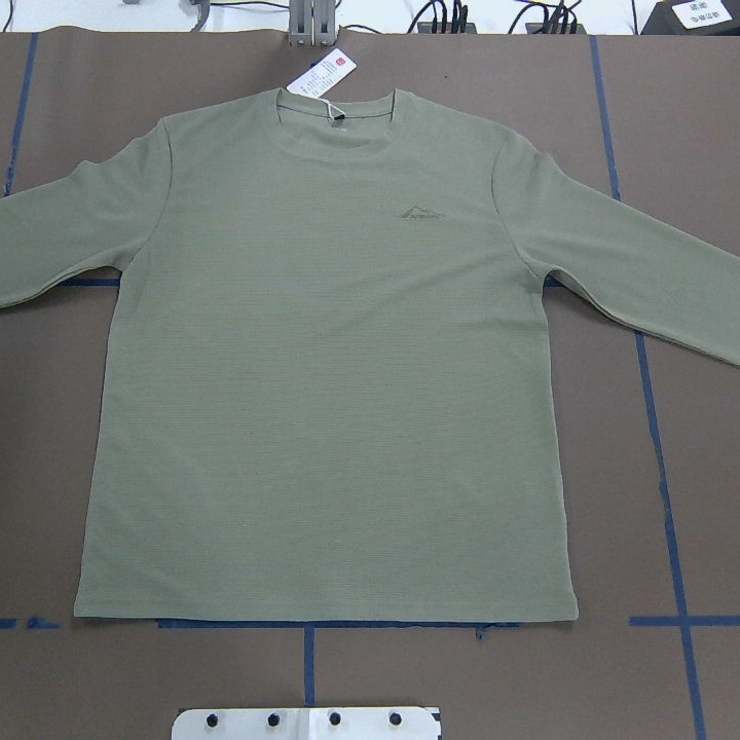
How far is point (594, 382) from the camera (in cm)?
85.7
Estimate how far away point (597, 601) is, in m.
0.767
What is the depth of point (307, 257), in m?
0.911
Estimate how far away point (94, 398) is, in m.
0.847
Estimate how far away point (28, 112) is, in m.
0.983
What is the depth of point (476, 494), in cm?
80.4
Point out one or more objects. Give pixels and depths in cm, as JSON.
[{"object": "olive green long-sleeve shirt", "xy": [328, 385], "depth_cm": 85.2}, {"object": "white paper hang tag", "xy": [325, 73], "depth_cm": 101.3}, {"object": "black labelled box", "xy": [682, 17], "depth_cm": 110.4}, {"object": "aluminium frame post", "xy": [311, 22], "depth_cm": 98.7}]
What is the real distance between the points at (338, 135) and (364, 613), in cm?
61.4
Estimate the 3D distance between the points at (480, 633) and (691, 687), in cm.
21.9
